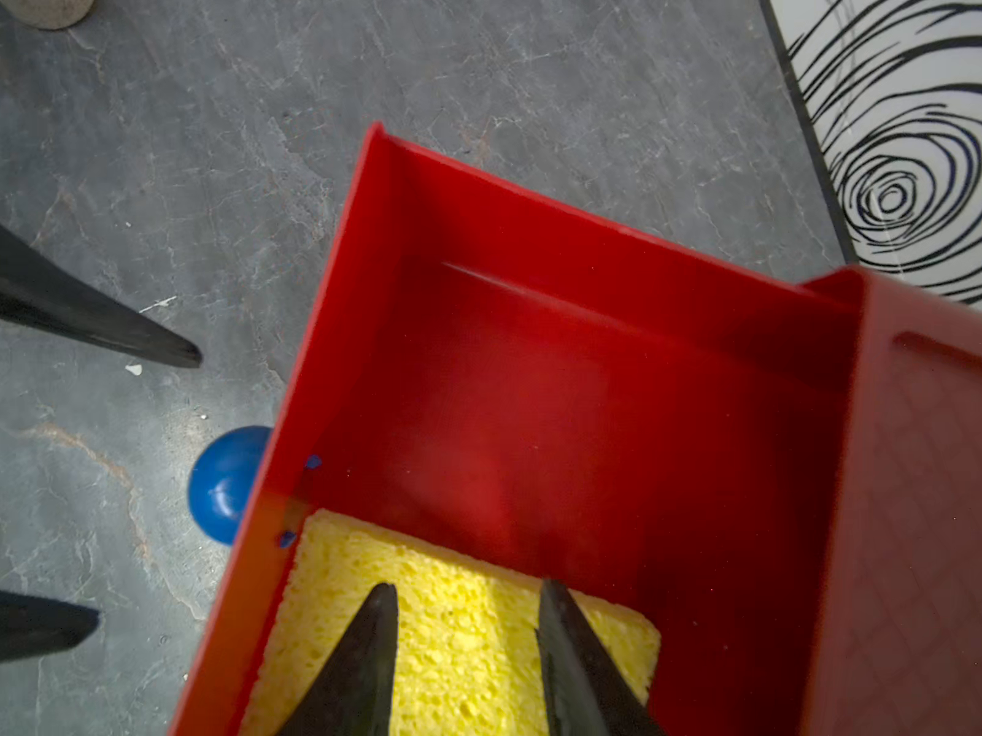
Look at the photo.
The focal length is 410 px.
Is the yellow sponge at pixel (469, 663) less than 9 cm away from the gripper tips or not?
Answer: Yes
